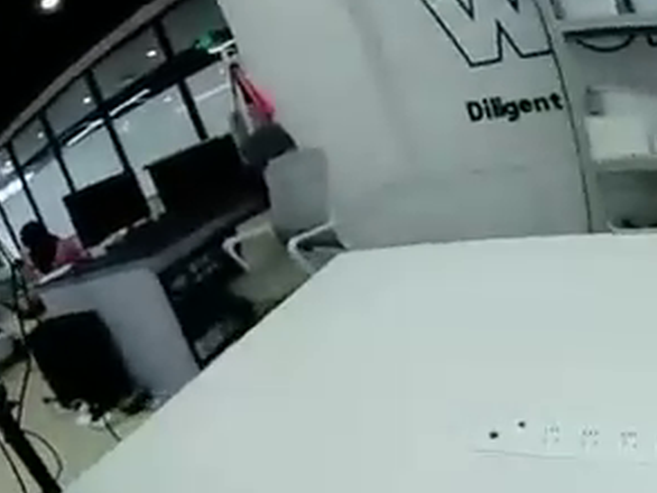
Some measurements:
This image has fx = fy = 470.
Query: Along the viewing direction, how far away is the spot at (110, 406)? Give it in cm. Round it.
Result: Approx. 231 centimetres.
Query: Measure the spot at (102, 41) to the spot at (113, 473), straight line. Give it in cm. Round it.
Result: Approx. 408 centimetres.
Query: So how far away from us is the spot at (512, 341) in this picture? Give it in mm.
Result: Approx. 592 millimetres.
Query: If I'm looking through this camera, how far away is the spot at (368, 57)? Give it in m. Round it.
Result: Approx. 2.39 metres.
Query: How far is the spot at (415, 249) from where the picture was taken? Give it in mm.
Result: Approx. 1054 millimetres.
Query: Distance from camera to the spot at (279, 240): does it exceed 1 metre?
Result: Yep.
